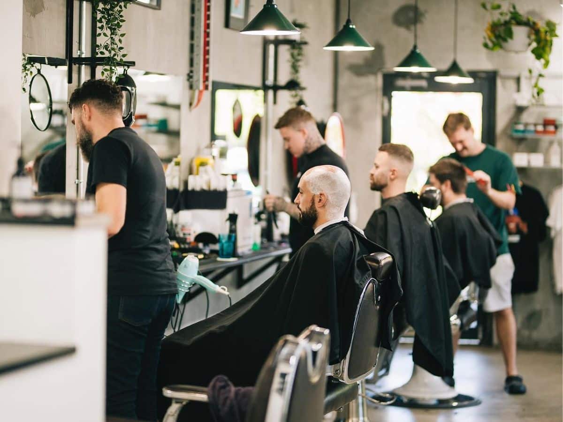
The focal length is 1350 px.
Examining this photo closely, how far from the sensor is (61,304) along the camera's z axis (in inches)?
111

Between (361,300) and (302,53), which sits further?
(302,53)

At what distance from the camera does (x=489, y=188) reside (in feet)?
26.2

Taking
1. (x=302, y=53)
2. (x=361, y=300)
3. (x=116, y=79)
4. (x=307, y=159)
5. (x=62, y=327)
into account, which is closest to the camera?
(x=62, y=327)

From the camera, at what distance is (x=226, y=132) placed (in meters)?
7.83

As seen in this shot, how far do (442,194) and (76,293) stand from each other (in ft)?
16.1

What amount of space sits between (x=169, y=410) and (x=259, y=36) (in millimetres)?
5028

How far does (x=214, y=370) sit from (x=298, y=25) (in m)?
4.55

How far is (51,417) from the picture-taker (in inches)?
110

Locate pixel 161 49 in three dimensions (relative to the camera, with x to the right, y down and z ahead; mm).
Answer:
(-597, -800, 6689)

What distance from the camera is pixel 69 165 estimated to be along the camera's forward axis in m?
5.58

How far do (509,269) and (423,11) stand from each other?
2730 millimetres

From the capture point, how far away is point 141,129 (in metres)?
6.43

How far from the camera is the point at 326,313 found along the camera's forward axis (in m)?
4.63

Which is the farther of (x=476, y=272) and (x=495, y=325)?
(x=495, y=325)

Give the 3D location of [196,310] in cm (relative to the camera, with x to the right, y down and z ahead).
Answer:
(-46, 54, 736)

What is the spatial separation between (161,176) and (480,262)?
3.07 meters

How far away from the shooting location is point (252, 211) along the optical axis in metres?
7.55

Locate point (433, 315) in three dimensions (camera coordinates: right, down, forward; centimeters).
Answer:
(72, 50, 639)

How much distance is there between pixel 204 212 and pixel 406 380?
200 centimetres

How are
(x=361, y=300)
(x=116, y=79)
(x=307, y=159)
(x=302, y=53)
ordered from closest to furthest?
(x=361, y=300) → (x=116, y=79) → (x=307, y=159) → (x=302, y=53)

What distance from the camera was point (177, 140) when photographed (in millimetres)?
6978

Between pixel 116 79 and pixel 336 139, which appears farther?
pixel 336 139
